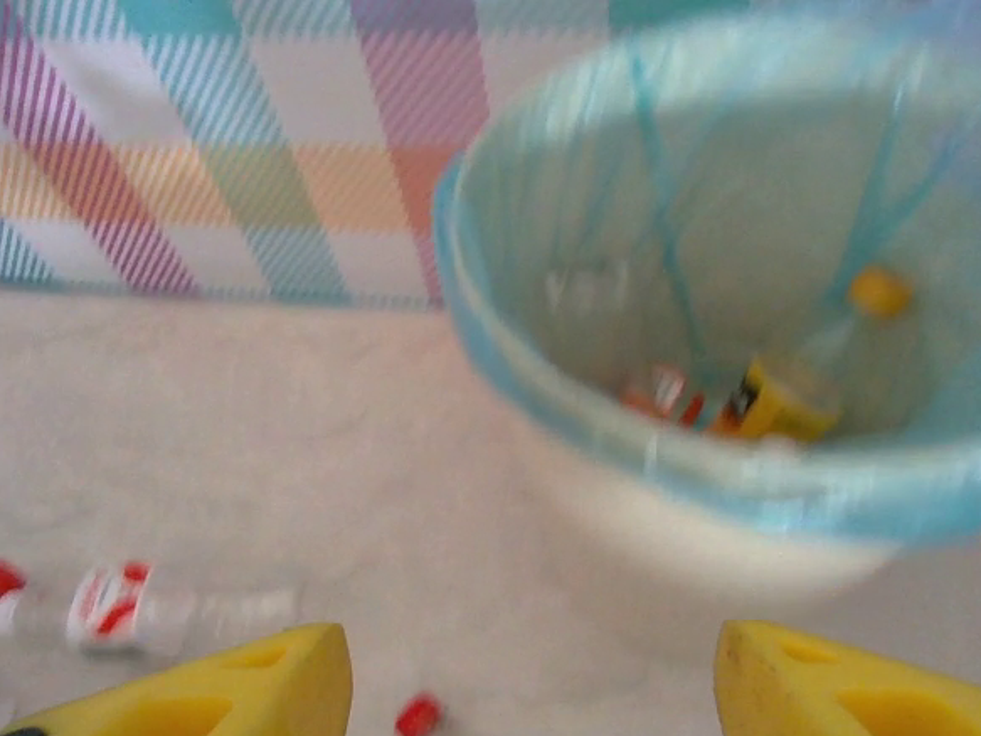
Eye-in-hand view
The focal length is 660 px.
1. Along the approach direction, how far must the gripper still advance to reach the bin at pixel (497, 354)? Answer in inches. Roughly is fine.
about 6 in
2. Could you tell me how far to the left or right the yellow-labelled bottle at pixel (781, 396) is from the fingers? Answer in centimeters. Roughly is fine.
15 cm right
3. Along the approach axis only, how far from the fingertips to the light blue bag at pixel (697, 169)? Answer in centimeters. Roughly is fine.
about 34 cm
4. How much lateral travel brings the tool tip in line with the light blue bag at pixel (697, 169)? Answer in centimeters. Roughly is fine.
10 cm right
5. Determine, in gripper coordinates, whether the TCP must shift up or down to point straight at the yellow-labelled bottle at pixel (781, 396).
down
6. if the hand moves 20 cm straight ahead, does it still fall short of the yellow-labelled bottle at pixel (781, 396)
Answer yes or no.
yes
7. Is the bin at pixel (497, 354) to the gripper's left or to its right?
left
